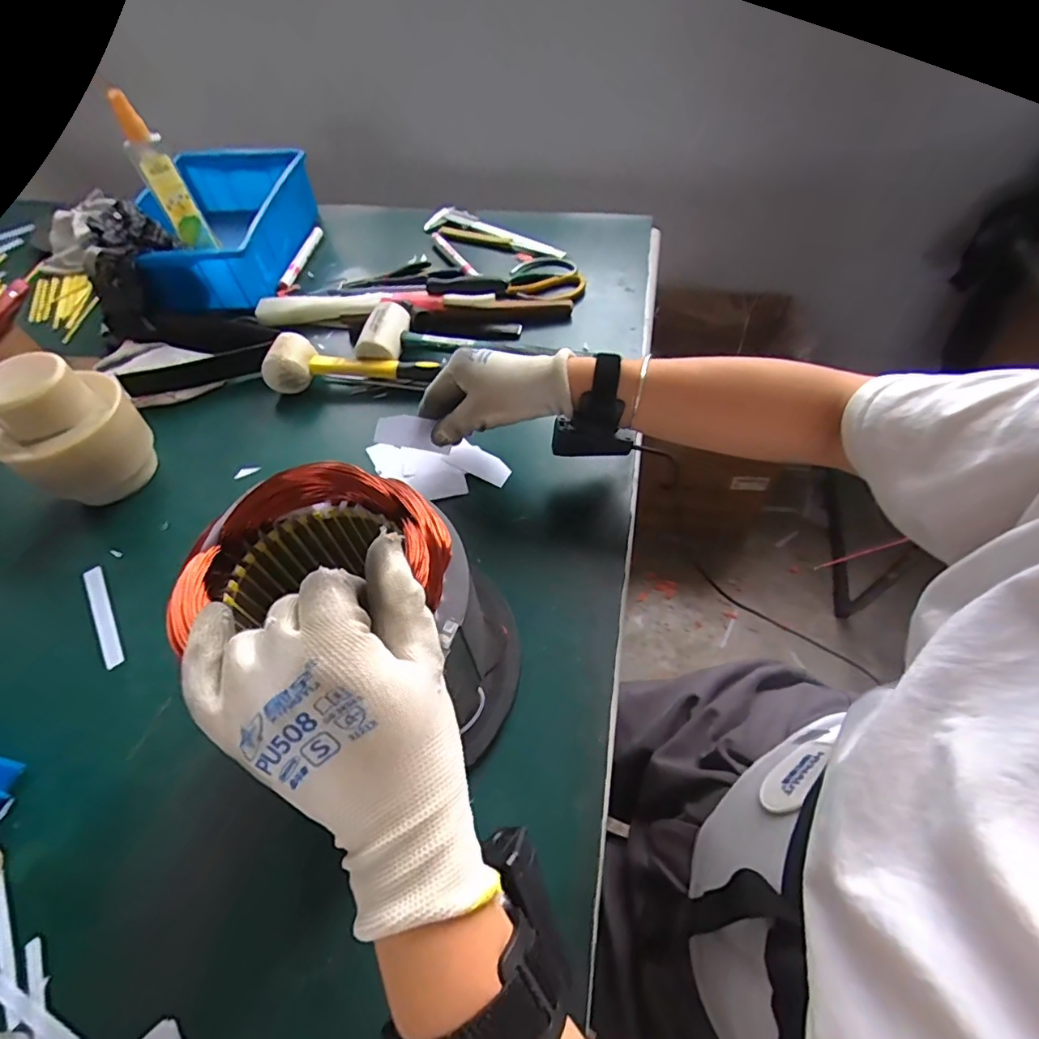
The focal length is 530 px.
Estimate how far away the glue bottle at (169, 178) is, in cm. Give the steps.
Edge pixels: (111, 87), (202, 248)
Physical size ≈ 21.6 cm
Size in the image = √((202 - 111)² + (248 - 87)²) = 185 px
Distance = focal length · physical size / size in the image = 530 · 21.6 / 185 = 61.9 cm
